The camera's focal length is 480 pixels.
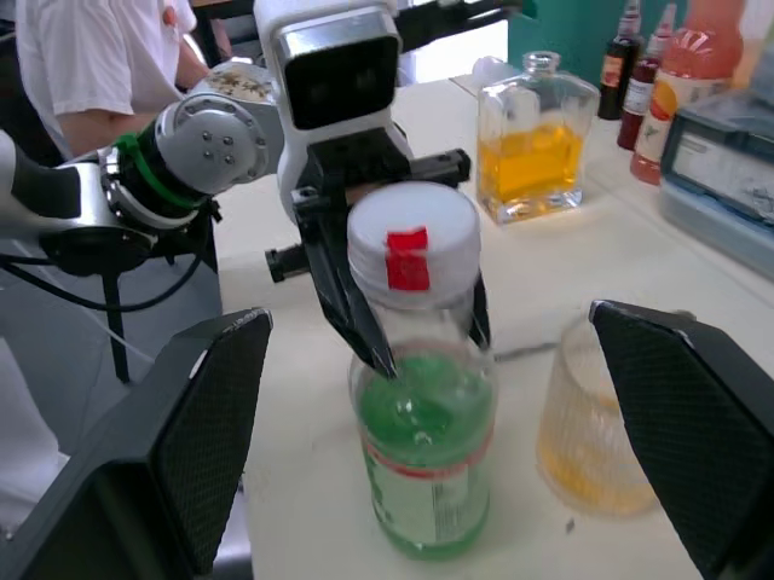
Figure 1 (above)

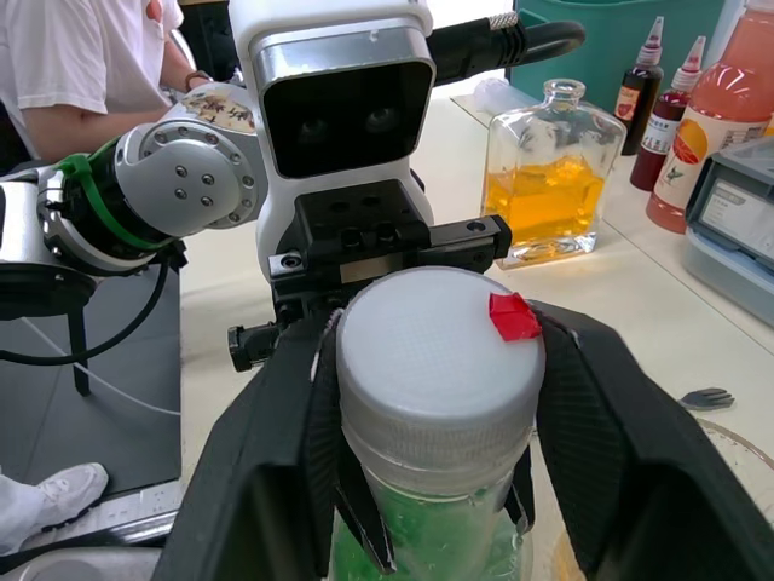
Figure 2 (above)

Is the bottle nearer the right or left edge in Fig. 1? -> right
